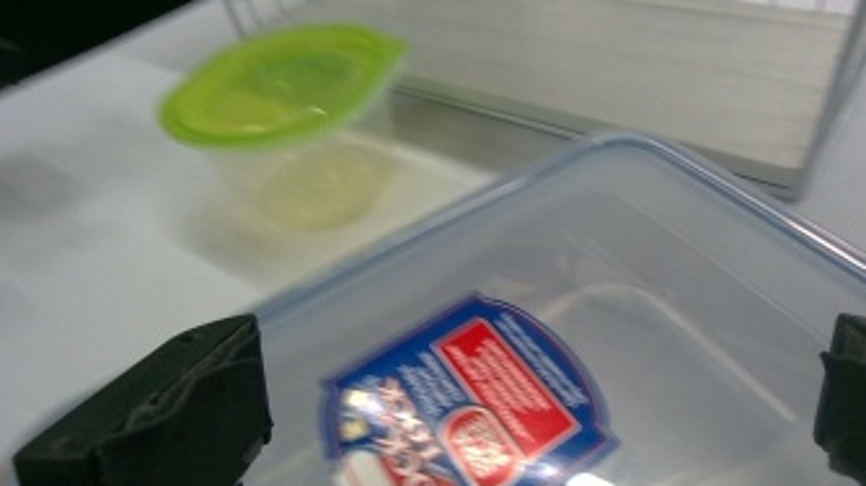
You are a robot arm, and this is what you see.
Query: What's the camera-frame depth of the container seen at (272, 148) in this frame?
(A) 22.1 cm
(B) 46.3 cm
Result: A
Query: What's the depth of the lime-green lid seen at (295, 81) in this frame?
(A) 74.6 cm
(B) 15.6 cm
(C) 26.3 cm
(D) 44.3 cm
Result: C
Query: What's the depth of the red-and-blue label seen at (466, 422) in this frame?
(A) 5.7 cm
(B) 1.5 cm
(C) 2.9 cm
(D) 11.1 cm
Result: D
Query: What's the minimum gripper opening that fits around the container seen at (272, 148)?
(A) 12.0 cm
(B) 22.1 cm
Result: A
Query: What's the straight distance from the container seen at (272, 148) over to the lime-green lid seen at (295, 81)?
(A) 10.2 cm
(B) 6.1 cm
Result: B
